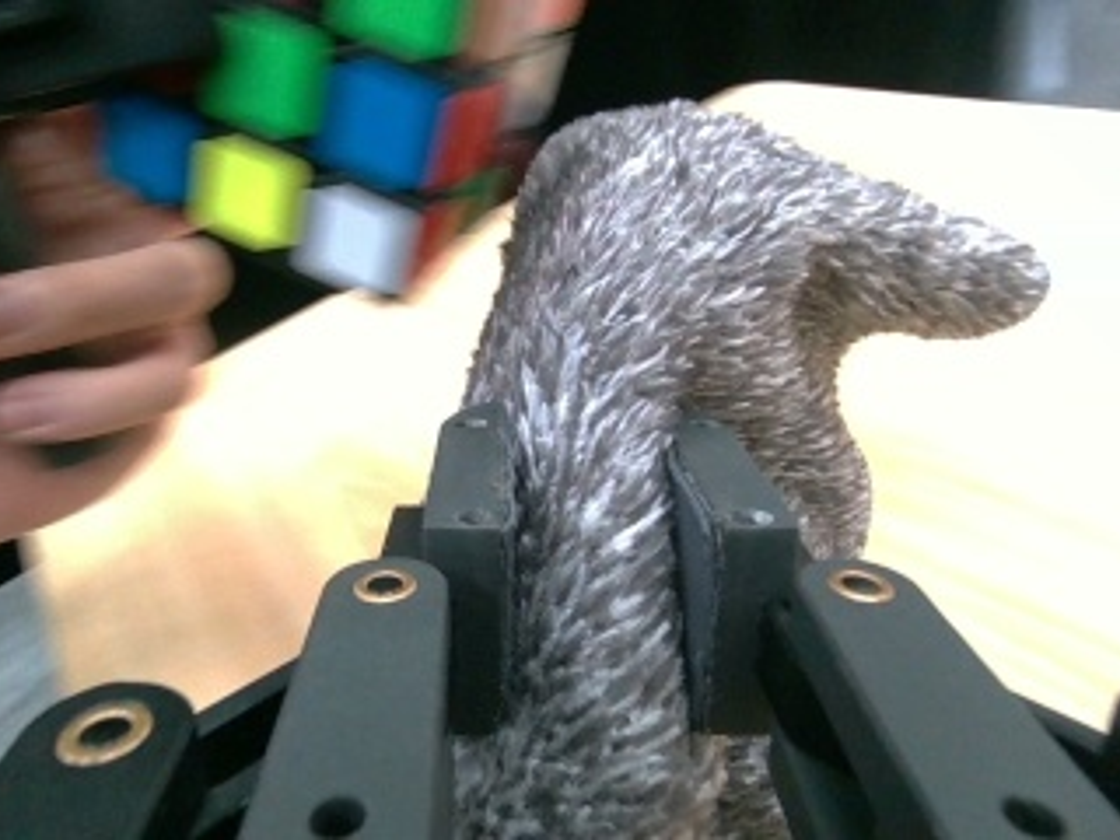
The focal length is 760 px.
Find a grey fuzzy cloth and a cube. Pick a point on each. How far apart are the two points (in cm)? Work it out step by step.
Grey fuzzy cloth: at (670, 404), depth ≈ 9.3 cm
Cube: at (334, 120), depth ≈ 10.7 cm
Gap across the image ≈ 6.0 cm
Depth gap = 10.7 - 9.3 = 1.4 cm
Straight-line distance = √(gap across the image² + depth gap²) = √(6.0² + 1.4²) = 6.2 cm
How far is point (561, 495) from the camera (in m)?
0.088
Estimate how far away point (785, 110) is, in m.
0.550
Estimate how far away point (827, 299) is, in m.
0.112
